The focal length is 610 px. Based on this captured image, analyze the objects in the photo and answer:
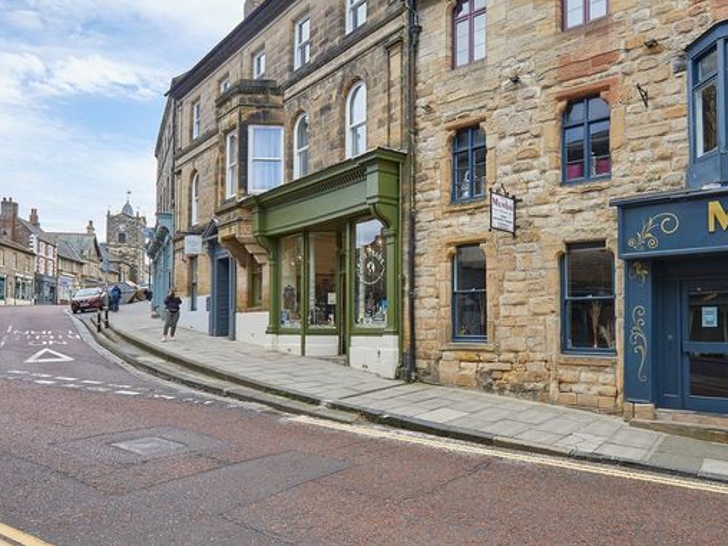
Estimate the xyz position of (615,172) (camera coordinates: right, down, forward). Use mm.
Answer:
(4248, -1691, 10107)

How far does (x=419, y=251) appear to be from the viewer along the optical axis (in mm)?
13139

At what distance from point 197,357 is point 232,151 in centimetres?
739

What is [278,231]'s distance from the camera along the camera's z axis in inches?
680

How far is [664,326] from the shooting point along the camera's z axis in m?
9.61

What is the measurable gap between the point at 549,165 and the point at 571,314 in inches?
107

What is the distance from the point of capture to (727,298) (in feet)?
29.9

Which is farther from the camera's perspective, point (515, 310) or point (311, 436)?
point (515, 310)

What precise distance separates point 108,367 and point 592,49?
13117mm

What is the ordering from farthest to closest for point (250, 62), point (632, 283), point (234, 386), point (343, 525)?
point (250, 62) → point (234, 386) → point (632, 283) → point (343, 525)

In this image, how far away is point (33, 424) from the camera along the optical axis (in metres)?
8.41

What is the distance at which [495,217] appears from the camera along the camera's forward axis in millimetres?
10818

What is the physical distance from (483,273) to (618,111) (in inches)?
152

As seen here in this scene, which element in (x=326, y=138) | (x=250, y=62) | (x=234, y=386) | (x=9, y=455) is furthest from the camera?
(x=250, y=62)

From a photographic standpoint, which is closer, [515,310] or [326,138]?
[515,310]

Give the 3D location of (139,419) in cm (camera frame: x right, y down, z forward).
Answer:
(-319, 209, 892)

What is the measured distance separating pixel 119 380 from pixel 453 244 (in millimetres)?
7614

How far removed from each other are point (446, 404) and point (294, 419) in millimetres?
2632

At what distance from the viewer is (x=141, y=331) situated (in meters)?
23.2

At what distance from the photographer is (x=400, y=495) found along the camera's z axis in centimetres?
571

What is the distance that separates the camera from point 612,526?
4986mm

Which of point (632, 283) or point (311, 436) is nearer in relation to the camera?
point (311, 436)

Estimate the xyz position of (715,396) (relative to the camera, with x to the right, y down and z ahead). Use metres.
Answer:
(5.43, 1.90, 9.12)
